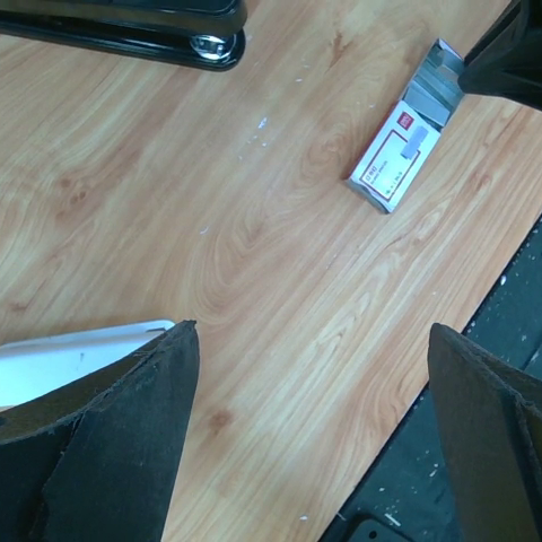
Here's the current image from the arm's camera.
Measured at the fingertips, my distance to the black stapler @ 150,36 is 231 millimetres.
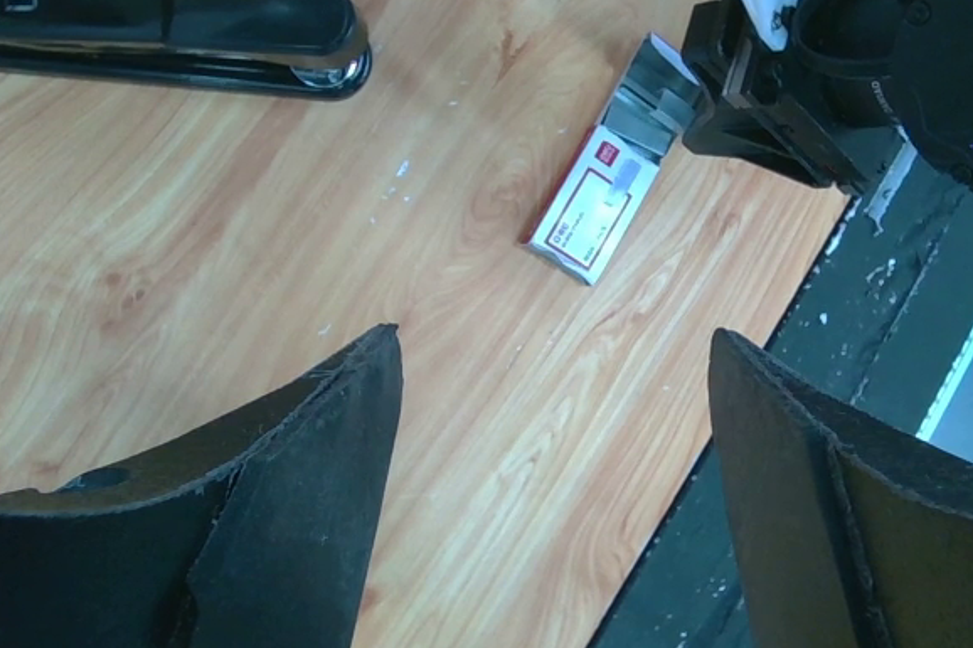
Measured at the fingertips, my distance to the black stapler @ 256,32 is 170 millimetres.
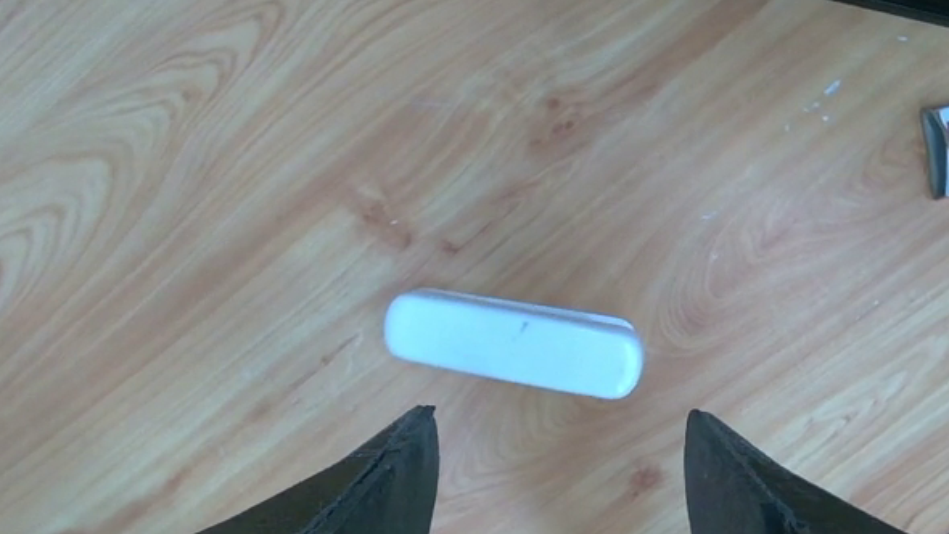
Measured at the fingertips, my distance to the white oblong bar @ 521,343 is 124 millimetres.
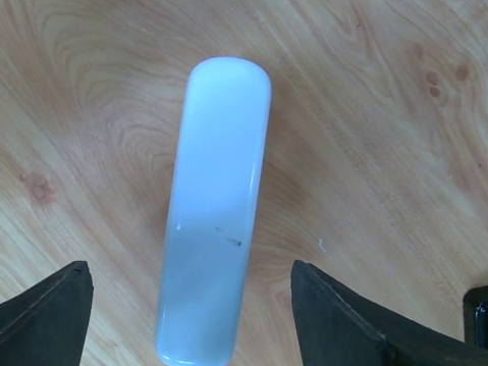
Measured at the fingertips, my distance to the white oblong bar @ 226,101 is 58 millimetres.
